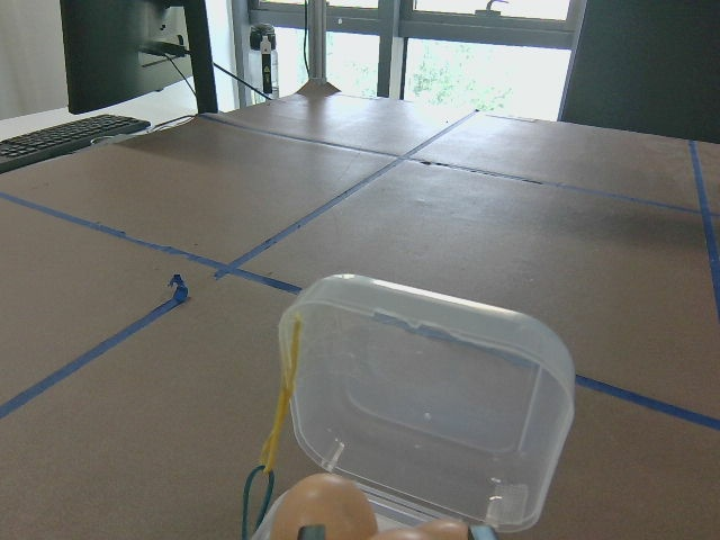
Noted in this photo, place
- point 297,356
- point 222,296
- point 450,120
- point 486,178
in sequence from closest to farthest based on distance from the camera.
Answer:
point 297,356
point 222,296
point 486,178
point 450,120

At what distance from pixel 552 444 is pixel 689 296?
344mm

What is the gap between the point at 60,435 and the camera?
29.6 cm

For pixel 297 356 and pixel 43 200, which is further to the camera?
pixel 43 200

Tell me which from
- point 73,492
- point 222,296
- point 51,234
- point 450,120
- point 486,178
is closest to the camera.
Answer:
point 73,492

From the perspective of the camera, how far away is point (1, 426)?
29.9 cm

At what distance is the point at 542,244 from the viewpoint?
541 millimetres

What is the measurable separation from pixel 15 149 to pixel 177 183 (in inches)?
23.75

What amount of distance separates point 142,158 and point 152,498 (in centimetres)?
59.6

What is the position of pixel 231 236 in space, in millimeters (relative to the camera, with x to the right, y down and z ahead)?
(-132, -37, 533)

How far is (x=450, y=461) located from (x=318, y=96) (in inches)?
42.20

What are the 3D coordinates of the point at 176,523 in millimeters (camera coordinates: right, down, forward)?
(-89, 121, 252)

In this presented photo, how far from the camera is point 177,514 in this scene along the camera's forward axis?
25.6 centimetres

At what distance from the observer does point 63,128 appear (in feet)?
3.89

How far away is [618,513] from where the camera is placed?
26.5cm

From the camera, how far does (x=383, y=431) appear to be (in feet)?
0.78

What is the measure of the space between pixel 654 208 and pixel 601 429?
42.7 cm

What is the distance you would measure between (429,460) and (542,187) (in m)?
0.54

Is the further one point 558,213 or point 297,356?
point 558,213

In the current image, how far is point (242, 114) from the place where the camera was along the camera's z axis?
100.4cm

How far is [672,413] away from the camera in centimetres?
33.1

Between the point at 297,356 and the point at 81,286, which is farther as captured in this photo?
the point at 81,286

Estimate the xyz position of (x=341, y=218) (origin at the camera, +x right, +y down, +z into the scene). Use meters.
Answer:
(-0.021, -0.060, 0.583)
